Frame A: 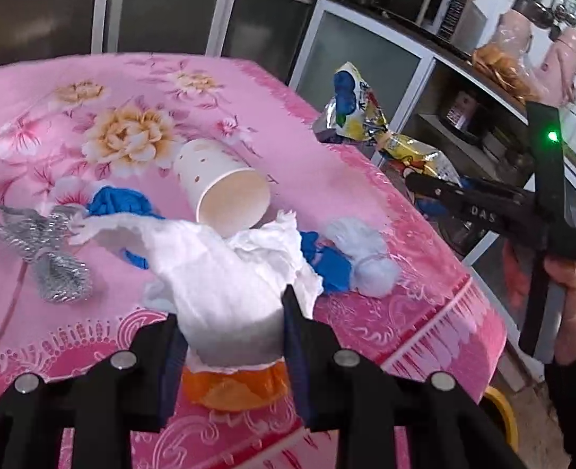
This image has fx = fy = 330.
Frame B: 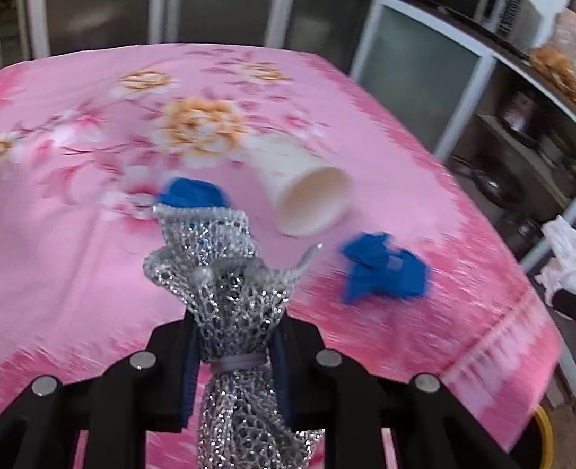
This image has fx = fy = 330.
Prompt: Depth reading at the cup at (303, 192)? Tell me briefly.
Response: Estimated at 25.9 cm.

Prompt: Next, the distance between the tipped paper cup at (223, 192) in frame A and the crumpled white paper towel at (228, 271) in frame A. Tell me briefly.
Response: Approximately 16.4 cm.

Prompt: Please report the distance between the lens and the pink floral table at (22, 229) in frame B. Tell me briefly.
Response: 20.4 cm or so.

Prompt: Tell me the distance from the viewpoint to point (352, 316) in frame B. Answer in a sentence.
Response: It's about 25.0 cm away.

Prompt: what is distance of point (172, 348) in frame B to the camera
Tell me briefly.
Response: 7.9 cm.

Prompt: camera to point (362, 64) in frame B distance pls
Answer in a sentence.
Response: Point (362, 64) in frame B sits about 136.7 cm away.

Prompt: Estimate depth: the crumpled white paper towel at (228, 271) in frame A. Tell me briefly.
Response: About 10.6 cm.

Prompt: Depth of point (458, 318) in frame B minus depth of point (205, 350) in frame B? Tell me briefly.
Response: Roughly 18.0 cm.

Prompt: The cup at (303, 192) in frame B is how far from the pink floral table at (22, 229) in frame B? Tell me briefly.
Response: roughly 23.8 cm

